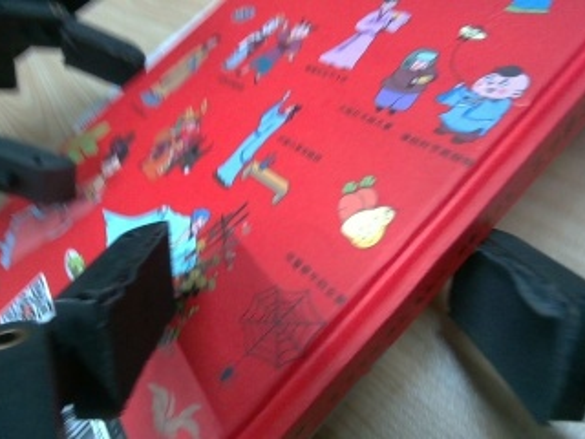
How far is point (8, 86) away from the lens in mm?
204

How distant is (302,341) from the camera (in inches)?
2.97

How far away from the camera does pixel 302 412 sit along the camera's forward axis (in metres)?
0.069

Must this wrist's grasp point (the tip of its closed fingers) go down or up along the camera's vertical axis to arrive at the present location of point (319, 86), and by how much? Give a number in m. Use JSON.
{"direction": "up", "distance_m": 0.046}

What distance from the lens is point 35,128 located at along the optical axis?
10.08 inches

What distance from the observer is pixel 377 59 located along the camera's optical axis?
0.367ft

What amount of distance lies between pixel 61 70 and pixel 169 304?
28.8 centimetres

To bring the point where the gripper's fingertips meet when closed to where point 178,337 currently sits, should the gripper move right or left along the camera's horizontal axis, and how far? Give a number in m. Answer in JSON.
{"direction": "left", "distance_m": 0.031}

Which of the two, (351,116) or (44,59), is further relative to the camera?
(44,59)

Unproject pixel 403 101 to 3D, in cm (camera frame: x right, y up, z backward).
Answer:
(2.7, 2.9, -9.7)

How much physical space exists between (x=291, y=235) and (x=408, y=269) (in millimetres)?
27

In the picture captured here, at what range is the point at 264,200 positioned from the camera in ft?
0.325

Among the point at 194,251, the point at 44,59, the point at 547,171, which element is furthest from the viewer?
the point at 44,59

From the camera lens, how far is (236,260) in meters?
0.093

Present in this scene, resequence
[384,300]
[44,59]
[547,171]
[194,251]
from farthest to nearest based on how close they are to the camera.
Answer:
[44,59] > [547,171] > [194,251] > [384,300]

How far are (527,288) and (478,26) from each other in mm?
68

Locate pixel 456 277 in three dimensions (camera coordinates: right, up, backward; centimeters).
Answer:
(3.6, -1.3, -8.9)

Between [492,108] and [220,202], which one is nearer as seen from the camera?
[492,108]

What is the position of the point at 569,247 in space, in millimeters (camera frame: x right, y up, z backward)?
(79, -8, -116)

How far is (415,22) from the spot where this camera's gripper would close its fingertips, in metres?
0.070

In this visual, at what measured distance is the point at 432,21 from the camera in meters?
0.110

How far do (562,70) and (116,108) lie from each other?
0.582 feet

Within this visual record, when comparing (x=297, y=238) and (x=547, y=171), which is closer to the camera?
(x=297, y=238)

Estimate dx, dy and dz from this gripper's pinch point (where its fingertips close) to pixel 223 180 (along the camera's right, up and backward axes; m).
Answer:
(-0.024, 0.018, -0.001)

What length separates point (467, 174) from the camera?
8.0cm

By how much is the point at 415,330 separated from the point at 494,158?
5.9 centimetres

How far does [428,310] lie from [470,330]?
0.034m
